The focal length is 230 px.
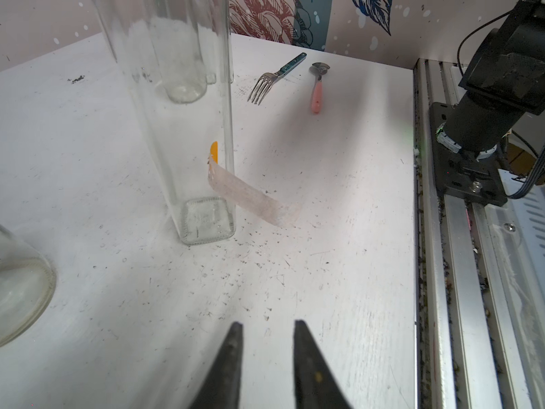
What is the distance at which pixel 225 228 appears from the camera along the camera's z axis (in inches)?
8.83

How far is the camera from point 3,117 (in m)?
0.32

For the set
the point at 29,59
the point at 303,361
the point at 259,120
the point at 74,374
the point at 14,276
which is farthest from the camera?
the point at 29,59

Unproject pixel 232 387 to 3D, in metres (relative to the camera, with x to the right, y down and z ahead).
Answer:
(-0.011, 0.049, 0.066)

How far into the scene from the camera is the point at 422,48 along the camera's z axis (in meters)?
0.52

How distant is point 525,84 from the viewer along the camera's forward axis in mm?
229

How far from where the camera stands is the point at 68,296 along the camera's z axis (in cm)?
18.7

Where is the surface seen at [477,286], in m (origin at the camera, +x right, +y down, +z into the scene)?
(0.188, 0.071, 0.217)

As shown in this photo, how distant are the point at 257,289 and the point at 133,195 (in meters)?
0.17

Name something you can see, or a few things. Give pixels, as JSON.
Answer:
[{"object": "label", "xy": [249, 201]}, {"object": "clear square bottle", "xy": [197, 142]}]

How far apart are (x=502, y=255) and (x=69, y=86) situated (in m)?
0.64

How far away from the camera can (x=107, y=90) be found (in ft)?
1.25

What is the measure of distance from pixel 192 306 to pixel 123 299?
58 mm

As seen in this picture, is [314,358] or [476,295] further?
[476,295]

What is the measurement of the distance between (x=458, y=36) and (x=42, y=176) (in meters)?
0.76

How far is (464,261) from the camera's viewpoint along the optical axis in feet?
0.76

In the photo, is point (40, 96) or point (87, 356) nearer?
point (87, 356)

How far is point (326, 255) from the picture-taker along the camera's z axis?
8.87 inches
